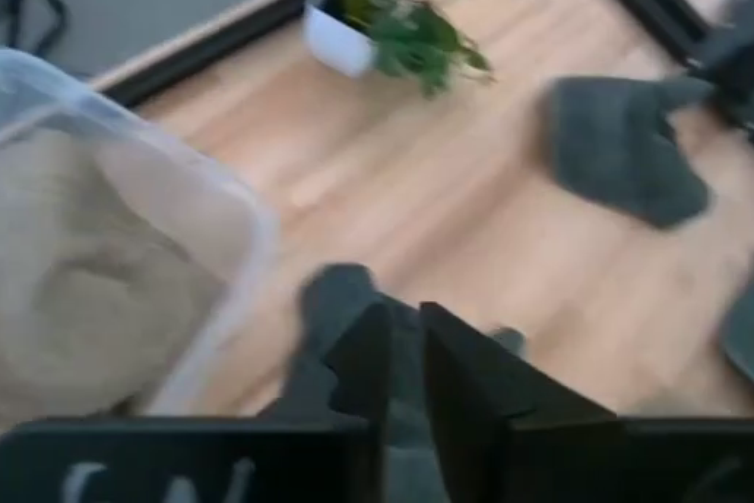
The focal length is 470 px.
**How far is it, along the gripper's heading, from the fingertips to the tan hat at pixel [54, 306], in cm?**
approx. 10.4 cm

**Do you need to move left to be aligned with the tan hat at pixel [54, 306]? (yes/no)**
yes

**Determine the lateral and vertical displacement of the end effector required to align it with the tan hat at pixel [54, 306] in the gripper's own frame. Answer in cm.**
left 15.8 cm; down 4.9 cm

